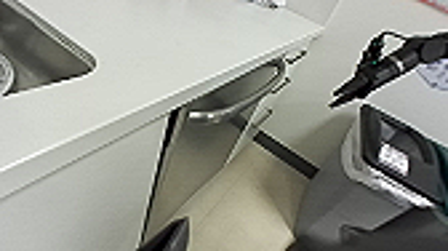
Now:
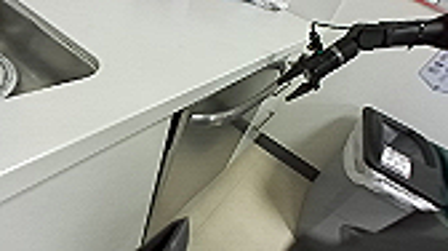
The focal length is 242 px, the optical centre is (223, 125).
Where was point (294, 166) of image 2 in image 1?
[292, 164]
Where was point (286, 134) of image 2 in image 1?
[284, 132]
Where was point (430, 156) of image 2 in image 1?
[428, 153]
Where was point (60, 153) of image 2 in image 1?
[57, 150]
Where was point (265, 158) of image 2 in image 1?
[263, 156]
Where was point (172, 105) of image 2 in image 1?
[169, 102]
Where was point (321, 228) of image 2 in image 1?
[320, 226]
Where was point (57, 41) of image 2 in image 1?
[52, 38]
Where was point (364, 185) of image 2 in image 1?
[361, 182]
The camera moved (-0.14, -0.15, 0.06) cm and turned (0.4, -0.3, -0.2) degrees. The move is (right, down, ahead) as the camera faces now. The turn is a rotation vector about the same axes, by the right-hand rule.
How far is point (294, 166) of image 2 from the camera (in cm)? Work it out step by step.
In image 1: (292, 164)
Lens distortion: small
Without the rotation = (292, 164) rotated by (-0.4, 0.3, 0.2) degrees = (293, 166)
Disparity in x = 293 - 294 = -1 px, too small to triangulate
Estimated depth ≈ 169.3 cm
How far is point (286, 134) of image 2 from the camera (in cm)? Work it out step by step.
In image 1: (284, 132)
Lens distortion: small
Without the rotation = (284, 132) rotated by (-0.4, 0.3, 0.2) degrees = (285, 134)
Disparity in x = 285 - 286 = -1 px, too small to triangulate
Estimated depth ≈ 164.4 cm
